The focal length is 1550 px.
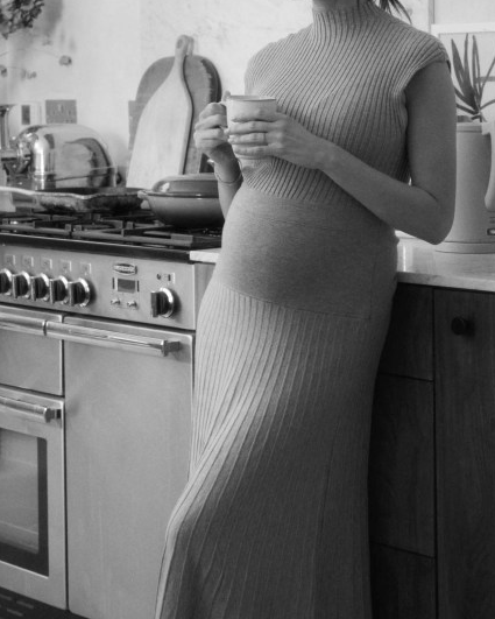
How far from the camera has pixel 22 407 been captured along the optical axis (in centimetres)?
325

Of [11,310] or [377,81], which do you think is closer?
[377,81]

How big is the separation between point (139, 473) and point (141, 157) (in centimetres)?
109

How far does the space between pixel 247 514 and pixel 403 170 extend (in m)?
0.60

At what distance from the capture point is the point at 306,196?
95.5 inches

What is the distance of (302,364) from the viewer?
7.95 ft

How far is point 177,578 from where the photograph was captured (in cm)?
238

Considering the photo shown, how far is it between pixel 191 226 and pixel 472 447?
0.92 meters

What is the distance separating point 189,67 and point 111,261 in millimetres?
936

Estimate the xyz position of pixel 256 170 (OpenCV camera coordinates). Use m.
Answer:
(0.01, -0.22, 2.48)

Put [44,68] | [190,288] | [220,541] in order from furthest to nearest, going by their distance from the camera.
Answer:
[44,68]
[190,288]
[220,541]

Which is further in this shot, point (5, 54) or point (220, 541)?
point (5, 54)

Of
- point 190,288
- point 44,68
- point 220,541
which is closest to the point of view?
point 220,541

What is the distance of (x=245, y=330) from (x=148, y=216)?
1.04 metres

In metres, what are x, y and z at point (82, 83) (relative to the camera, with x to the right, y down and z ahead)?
(-0.44, -0.61, 4.17)

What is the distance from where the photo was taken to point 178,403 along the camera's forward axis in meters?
2.90

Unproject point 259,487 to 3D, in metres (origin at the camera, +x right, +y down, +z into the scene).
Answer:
(0.02, 0.28, 2.41)

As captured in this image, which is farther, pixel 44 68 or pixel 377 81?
pixel 44 68

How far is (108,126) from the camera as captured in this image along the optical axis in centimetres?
411

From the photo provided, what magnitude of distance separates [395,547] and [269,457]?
0.32m

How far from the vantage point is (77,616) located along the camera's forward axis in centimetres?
321

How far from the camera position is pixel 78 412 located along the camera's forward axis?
313 centimetres

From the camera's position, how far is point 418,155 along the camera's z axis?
2415 mm
